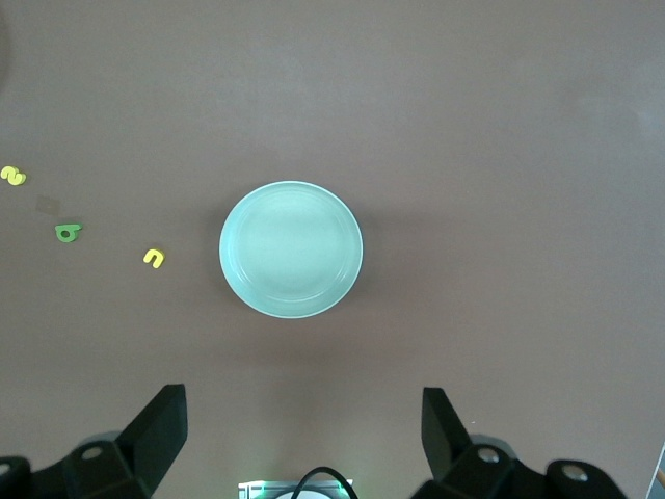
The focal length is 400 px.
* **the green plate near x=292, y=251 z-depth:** 58.2cm
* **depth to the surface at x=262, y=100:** 53.0cm
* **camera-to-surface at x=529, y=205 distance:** 59.4cm
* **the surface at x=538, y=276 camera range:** 62.4cm
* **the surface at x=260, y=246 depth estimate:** 57.6cm
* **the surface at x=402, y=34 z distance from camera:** 52.2cm
